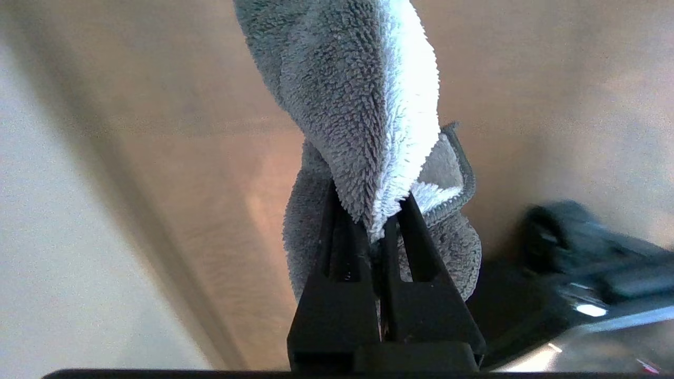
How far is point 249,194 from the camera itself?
1.659ft

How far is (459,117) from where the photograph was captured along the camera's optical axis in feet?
1.565

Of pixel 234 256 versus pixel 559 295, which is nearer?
pixel 559 295

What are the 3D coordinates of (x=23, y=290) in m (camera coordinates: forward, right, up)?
(0.307, -0.284, -0.087)

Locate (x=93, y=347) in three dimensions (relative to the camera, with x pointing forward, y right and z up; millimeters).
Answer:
(369, -265, -166)

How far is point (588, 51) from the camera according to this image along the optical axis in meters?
0.446

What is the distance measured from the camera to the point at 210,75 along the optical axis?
16.40 inches

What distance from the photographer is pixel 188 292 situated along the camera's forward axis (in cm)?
55.9

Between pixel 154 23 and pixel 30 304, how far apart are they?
31.2cm

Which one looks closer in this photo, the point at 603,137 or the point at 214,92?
the point at 214,92

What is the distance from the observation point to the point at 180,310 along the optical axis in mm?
538

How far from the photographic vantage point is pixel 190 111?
17.15 inches

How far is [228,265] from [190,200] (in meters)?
0.134

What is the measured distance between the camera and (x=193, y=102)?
431 millimetres

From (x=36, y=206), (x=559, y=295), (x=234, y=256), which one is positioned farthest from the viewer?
(x=234, y=256)

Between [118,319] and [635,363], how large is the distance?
24.26 inches

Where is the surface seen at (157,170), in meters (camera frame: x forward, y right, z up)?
(0.471, -0.248, 0.033)

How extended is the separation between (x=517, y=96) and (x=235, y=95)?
38.0 centimetres

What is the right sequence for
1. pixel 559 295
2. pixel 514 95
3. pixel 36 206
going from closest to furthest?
pixel 36 206, pixel 559 295, pixel 514 95

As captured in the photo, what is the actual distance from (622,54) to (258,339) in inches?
29.50

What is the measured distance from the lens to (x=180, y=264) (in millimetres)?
544

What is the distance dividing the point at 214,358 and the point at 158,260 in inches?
9.03
